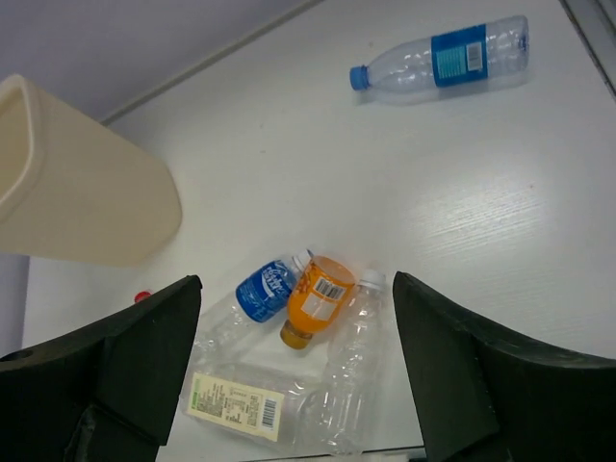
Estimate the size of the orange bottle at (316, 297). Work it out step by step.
True size ≈ 12.5 cm
Opposite edges: (289, 345), (338, 262)
Size in pixels = √((338 - 289)² + (345 - 262)²) = 96 px
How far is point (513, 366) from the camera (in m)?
0.063
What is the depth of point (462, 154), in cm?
48.6
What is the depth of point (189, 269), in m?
0.637
